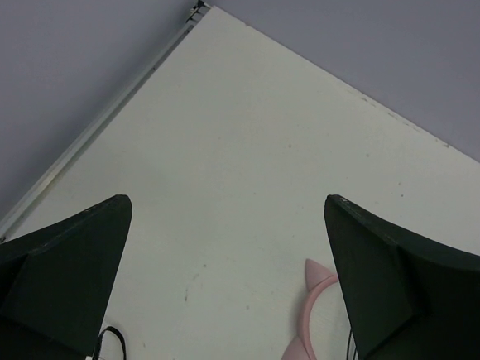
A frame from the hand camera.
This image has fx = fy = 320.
### How far must the jaws travel forward to reach the level of the pink headband at pixel x=304, y=315, in mm?
Close to 56 mm.

### Must the jaws be moved left so they line up with the pink headband at pixel x=304, y=315?
no

